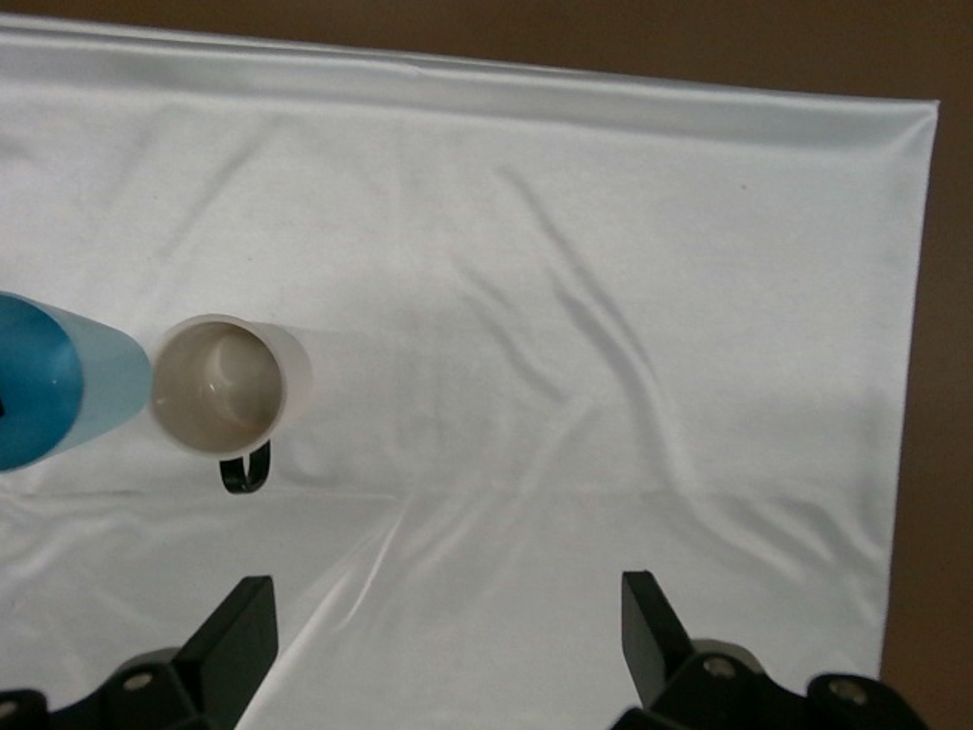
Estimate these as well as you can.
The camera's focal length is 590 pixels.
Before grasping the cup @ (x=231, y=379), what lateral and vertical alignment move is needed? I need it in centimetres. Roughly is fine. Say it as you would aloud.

left by nineteen centimetres, up by two centimetres

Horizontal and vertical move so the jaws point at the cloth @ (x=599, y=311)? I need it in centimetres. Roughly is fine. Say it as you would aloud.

right by ten centimetres, up by seven centimetres

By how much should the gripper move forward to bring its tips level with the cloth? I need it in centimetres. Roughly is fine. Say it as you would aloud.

thirty-two centimetres

